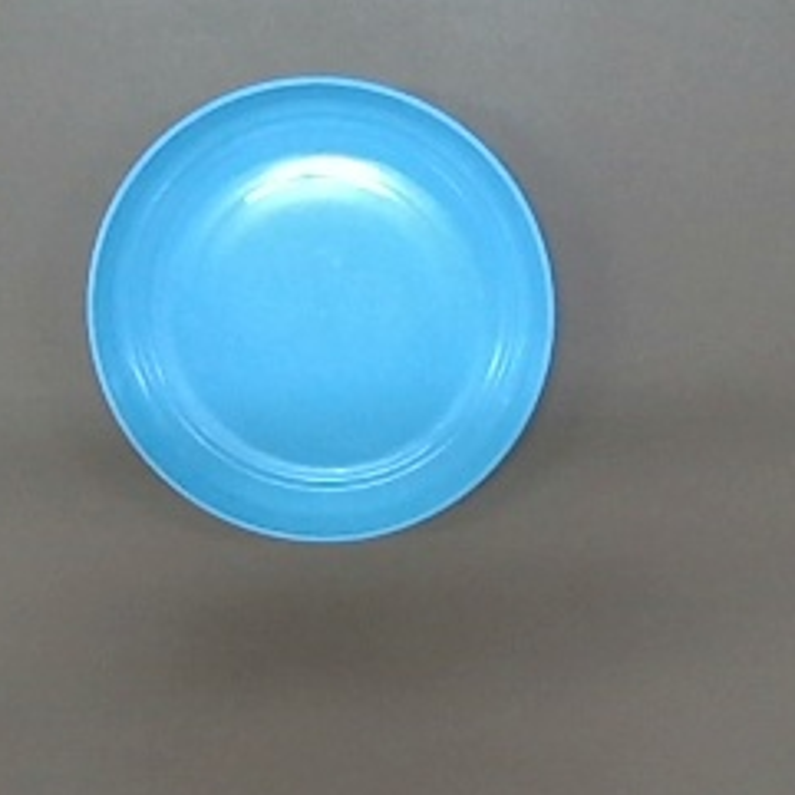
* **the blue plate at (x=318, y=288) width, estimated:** 0.20 metres
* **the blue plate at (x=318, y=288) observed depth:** 0.56 metres
